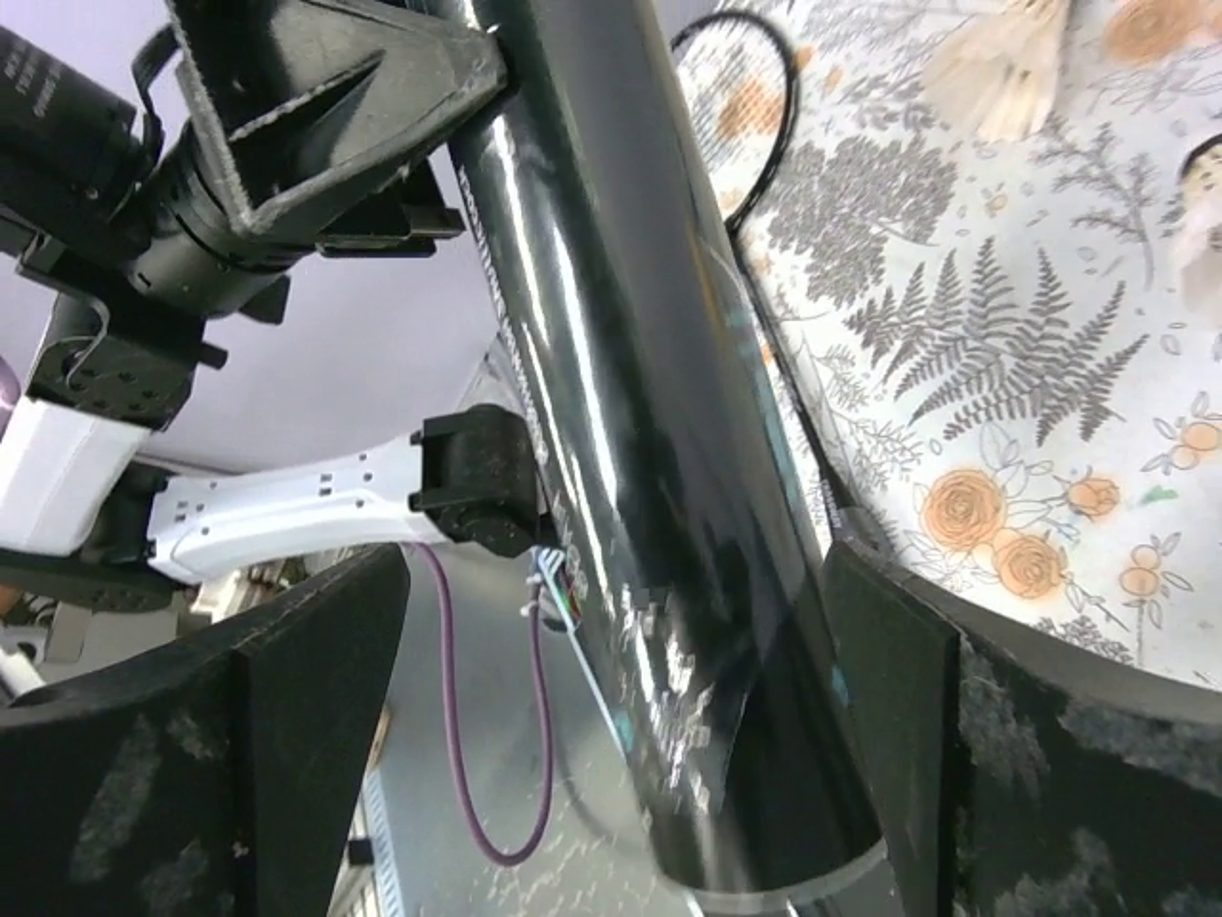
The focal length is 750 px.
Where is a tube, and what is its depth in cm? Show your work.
Position in the image: (596, 220)
Edge pixels: (541, 471), (776, 409)
Size in pixels = sqrt((776 - 541)^2 + (471 - 409)^2) = 243 px
True size: about 6.1 cm
Depth = focal length * true size / size in pixels = 750 * 6.1 / 243 = 18.8 cm
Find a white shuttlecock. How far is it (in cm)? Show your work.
Position in the image: (995, 75)
Edge pixels: (933, 57), (1059, 76)
Size in pixels = sqrt((1059 - 933)^2 + (76 - 57)^2) = 127 px
True size: about 5.8 cm
Depth = focal length * true size / size in pixels = 750 * 5.8 / 127 = 34.3 cm
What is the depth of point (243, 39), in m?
0.198
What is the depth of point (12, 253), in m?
0.276
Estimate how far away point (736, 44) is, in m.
0.583
